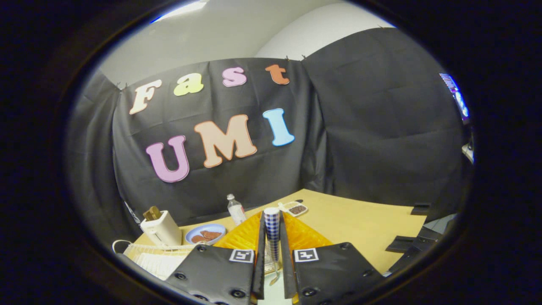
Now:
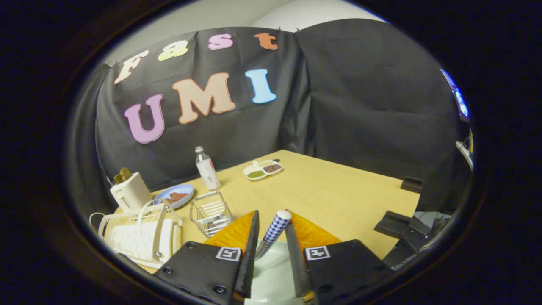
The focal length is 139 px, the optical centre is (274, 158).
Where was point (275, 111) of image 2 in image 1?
[294, 153]
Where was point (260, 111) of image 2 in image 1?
[280, 153]
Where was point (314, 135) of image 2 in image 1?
[332, 171]
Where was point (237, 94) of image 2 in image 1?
[257, 137]
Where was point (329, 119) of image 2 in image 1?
[345, 154]
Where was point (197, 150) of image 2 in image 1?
[229, 197]
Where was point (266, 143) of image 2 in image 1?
[289, 184]
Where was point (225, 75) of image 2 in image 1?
[244, 117]
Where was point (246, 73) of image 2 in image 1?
[264, 114]
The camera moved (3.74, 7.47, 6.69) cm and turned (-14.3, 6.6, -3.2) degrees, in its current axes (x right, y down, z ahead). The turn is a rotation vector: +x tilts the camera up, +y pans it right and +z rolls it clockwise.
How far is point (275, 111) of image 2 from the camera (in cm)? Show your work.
Match in image 1: (294, 153)
Lens distortion: too large to triangulate
Depth by eye ≈ 89.6 cm
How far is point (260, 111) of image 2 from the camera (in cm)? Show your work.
Match in image 1: (280, 153)
Lens distortion: too large to triangulate
Depth by eye ≈ 87.9 cm
